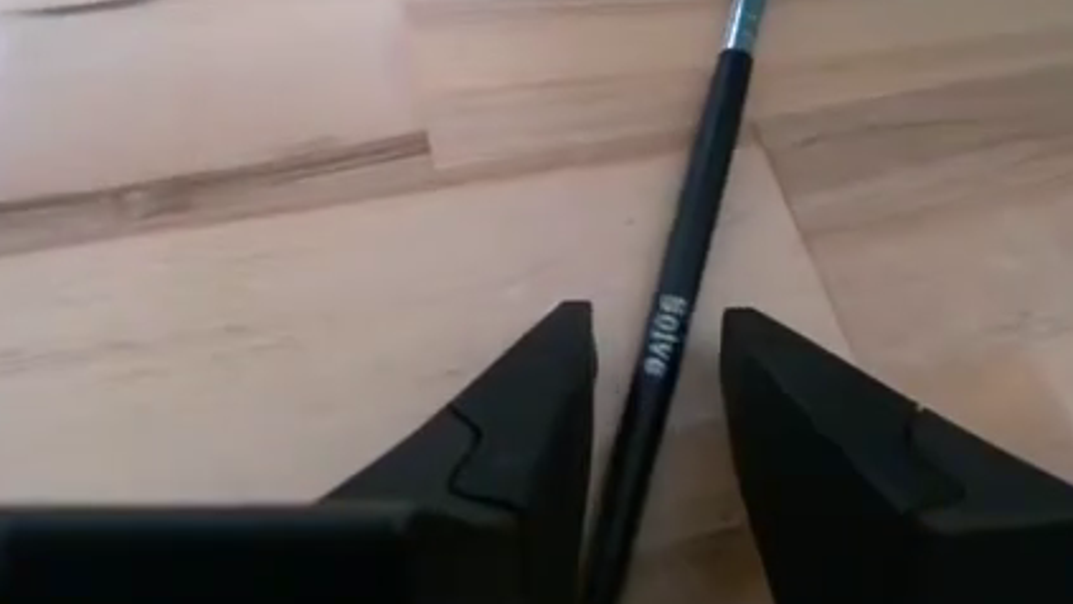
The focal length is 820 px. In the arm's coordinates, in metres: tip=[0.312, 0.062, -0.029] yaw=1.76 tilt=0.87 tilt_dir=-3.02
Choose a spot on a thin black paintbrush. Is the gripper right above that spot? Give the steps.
Thin black paintbrush: at (693, 201)
Where the gripper would land: (661, 351)
Offset right in the picture ≈ 0.004 m
Offset up in the picture ≈ 0.020 m
Picture right, in the arm's axes = (cos(yaw), sin(yaw)) = (cos(1.76), sin(1.76)) = (-0.188, 0.982)
Picture up, in the arm's axes = (-sin(yaw), cos(yaw)) = (-0.982, -0.188)
Move = offset right × picture right + offset up × picture up = 0.004 × (-0.188, 0.982) + 0.020 × (-0.982, -0.188) = (-0.020, 0.000) m
Goal = tip + move = (0.312, 0.062) + (-0.020, 0.000) = (0.292, 0.062) m
Distance to move = √((-0.020)² + 0.000²) = 0.02000 m
Lined up (within 0.02 m)? 0.02000 ≥ 0.02, so no
